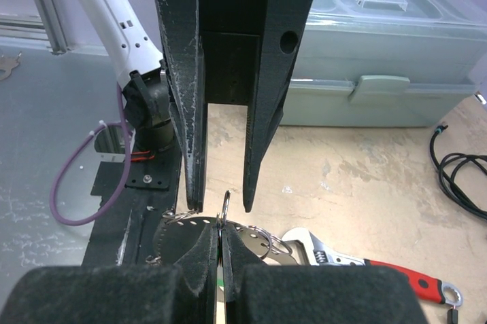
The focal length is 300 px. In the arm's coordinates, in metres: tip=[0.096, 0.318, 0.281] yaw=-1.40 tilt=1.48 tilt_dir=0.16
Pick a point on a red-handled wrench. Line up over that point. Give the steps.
Red-handled wrench: at (315, 257)
Spot straight below the gripper: (199, 322)
Gap right in the image ≈ 0.157 m
Gap up in the image ≈ 0.080 m
Image right, in the arm's axes = (cos(yaw), sin(yaw)) = (cos(-1.40), sin(-1.40)) = (0.170, -0.985)
Image up, in the arm's axes = (-sin(yaw), cos(yaw)) = (0.985, 0.170)
Move = gap right · image right + gap up · image up = 0.157 · (0.170, -0.985) + 0.080 · (0.985, 0.170) = (0.105, -0.141) m
New position = tip + move = (0.096, 0.318) + (0.105, -0.141) = (0.201, 0.177) m
Distance to move = √(0.105² + (-0.141)²) = 0.176 m
Lined up to begin with (within 0.02 m)? 0.176 ≥ 0.02, so no
